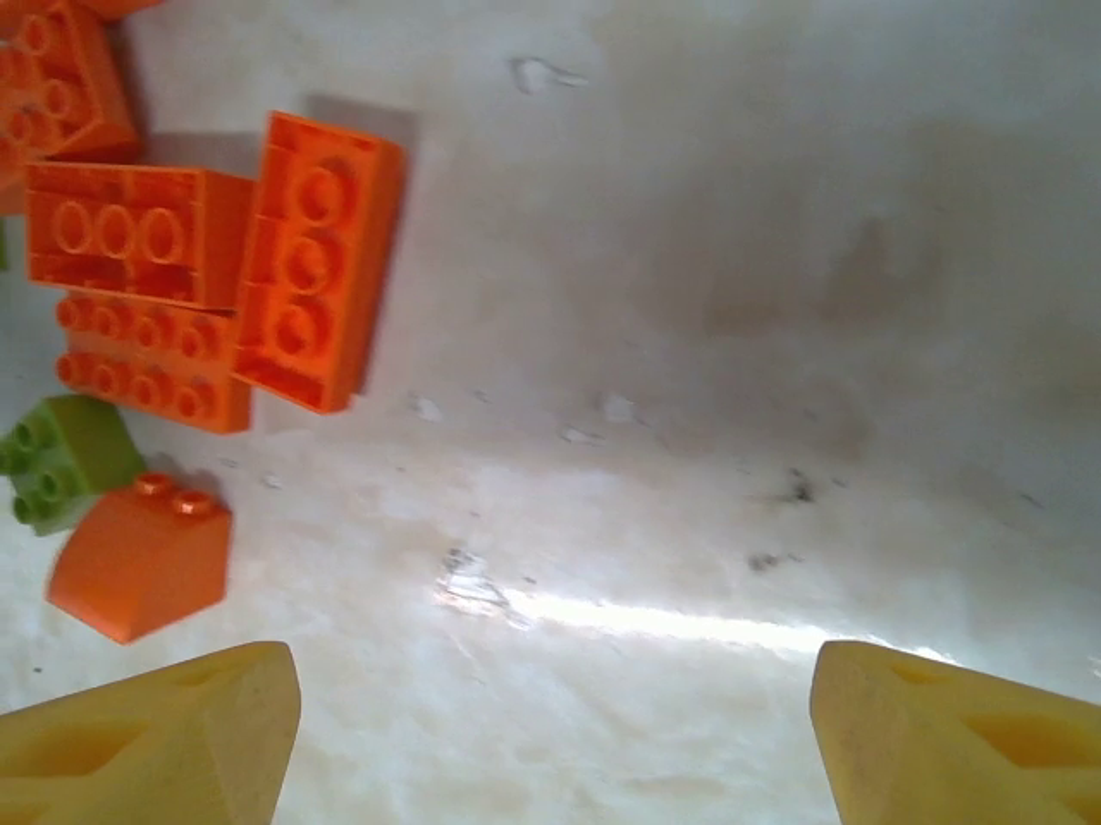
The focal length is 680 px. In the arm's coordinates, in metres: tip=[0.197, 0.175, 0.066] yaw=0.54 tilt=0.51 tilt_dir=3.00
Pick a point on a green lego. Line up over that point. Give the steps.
Green lego: at (71, 451)
Going straight down, the gripper lands at: (661, 548)
Error right in the image: about -0.164 m
Error up in the image: about 0.013 m
Image right, in the arm's axes = (cos(yaw), sin(yaw)) = (cos(0.54), sin(0.54)) = (0.858, 0.514)
Image up, in the arm's axes = (-sin(yaw), cos(yaw)) = (-0.514, 0.858)
Move = error right * image right + error up * image up = -0.164 * (0.858, 0.514) + 0.013 * (-0.514, 0.858) = (-0.147, -0.073) m
Target = tip + move = (0.197, 0.175) + (-0.147, -0.073) = (0.050, 0.102) m
Distance to move = sqrt((-0.147)^2 + (-0.073)^2) = 0.164 m
Lined up before moving (within 0.02 m)? 0.164 >= 0.02, so no
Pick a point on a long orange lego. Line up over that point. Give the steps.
Long orange lego: at (331, 181)
Going straight down, the gripper lands at: (661, 548)
Error right in the image: about -0.075 m
Error up in the image: about 0.081 m
Image right, in the arm's axes = (cos(yaw), sin(yaw)) = (cos(0.54), sin(0.54)) = (0.858, 0.514)
Image up, in the arm's axes = (-sin(yaw), cos(yaw)) = (-0.514, 0.858)
Move = error right * image right + error up * image up = -0.075 * (0.858, 0.514) + 0.081 * (-0.514, 0.858) = (-0.106, 0.031) m
Target = tip + move = (0.197, 0.175) + (-0.106, 0.031) = (0.091, 0.206) m
Distance to move = sqrt((-0.106)^2 + 0.031^2) = 0.110 m
Lined up before moving (within 0.02 m)? 0.110 >= 0.02, so no
